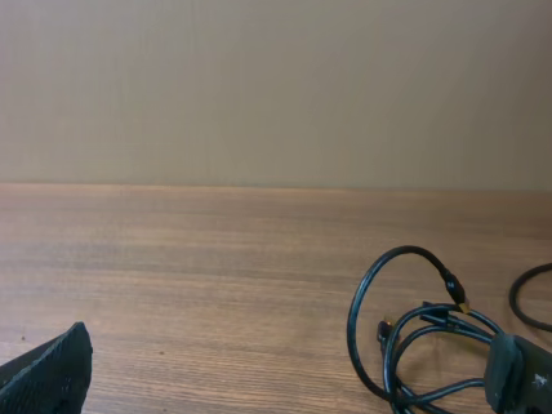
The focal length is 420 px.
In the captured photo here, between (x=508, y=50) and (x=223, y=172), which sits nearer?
(x=508, y=50)

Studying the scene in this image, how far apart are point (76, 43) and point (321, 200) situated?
417mm

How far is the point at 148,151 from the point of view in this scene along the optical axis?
0.662 meters

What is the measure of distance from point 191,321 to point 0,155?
0.536m

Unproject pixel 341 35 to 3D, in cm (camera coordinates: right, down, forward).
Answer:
(8.6, -22.4, 53.9)

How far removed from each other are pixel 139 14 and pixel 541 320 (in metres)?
0.593

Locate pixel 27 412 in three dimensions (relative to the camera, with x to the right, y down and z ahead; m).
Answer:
(-0.044, 0.036, 0.076)

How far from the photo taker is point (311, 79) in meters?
0.571

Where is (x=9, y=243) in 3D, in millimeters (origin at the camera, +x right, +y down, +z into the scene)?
(-333, 45, 536)

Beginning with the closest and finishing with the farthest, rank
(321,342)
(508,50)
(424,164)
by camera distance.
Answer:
1. (321,342)
2. (508,50)
3. (424,164)

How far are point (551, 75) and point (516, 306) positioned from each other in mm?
326

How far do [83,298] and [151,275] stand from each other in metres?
0.068

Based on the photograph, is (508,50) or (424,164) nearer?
(508,50)

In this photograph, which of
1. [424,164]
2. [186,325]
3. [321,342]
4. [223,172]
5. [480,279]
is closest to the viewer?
[321,342]

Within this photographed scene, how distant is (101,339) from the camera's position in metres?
0.372

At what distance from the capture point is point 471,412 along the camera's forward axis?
0.283m

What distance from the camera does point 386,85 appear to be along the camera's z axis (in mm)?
557

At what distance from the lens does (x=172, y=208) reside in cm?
59.8

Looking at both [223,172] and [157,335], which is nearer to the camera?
[157,335]

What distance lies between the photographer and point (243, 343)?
0.357 m

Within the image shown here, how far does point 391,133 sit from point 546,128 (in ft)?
0.674

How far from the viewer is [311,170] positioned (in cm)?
63.0

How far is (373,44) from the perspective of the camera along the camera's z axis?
21.13 inches
